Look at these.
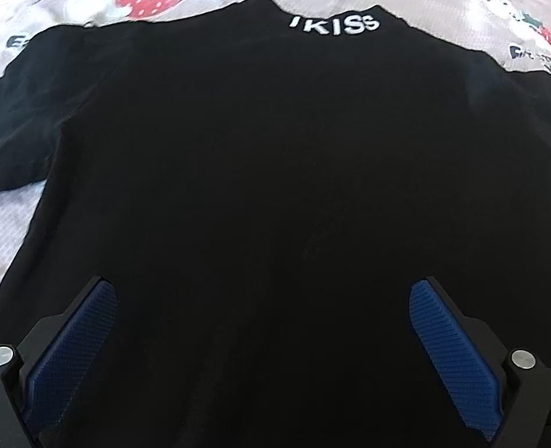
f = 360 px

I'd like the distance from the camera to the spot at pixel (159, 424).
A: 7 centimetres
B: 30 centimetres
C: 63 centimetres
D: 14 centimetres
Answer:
D
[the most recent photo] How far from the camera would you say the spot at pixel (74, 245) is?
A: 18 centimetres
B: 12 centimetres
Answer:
A
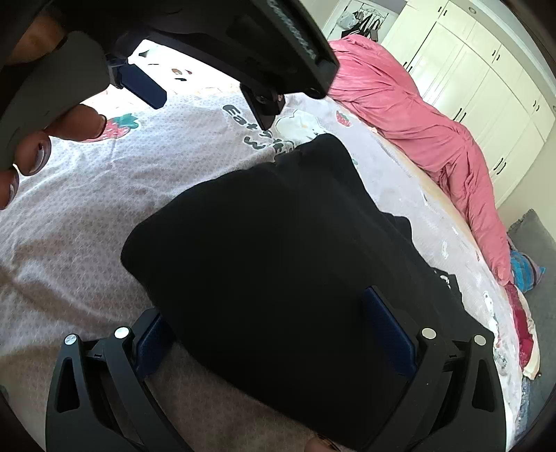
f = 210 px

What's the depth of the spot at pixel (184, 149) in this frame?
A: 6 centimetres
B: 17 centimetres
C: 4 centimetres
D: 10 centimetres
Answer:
B
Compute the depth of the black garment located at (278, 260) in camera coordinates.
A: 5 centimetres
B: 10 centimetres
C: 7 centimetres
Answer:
B
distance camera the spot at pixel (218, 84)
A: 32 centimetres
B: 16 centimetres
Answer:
A
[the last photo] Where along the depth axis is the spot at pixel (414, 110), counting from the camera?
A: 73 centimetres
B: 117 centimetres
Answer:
A
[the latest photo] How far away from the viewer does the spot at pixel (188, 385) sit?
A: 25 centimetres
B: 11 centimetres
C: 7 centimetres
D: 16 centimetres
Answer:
C
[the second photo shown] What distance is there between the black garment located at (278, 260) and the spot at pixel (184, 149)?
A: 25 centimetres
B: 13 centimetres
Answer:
B
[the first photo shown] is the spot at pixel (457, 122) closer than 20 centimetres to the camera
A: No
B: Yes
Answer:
A
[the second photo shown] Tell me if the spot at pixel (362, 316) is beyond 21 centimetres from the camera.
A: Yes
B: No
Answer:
B
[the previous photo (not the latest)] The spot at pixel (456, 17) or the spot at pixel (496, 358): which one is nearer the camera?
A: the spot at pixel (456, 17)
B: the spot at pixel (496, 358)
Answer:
B
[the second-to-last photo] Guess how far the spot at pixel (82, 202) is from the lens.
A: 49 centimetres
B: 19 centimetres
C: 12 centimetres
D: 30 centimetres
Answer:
B
